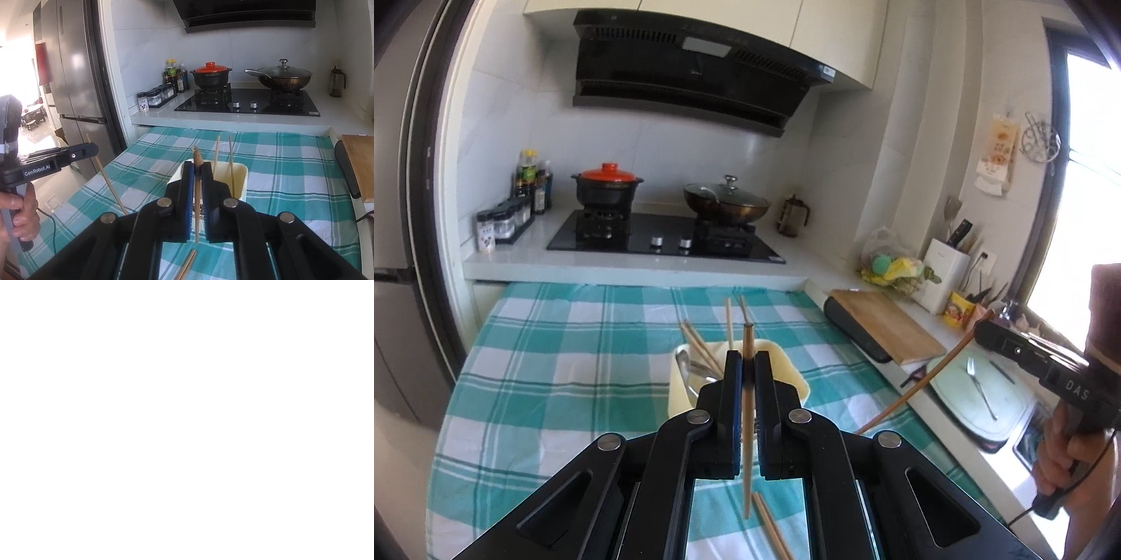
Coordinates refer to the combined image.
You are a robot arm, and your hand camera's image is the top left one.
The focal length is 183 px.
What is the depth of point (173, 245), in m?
0.35
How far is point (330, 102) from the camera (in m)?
0.84
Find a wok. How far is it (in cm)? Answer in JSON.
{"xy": [284, 79], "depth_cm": 79.0}
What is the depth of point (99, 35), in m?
0.79
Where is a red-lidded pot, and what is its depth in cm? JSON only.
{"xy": [211, 75], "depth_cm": 99.7}
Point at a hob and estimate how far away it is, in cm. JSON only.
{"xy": [247, 102], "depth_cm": 96.7}
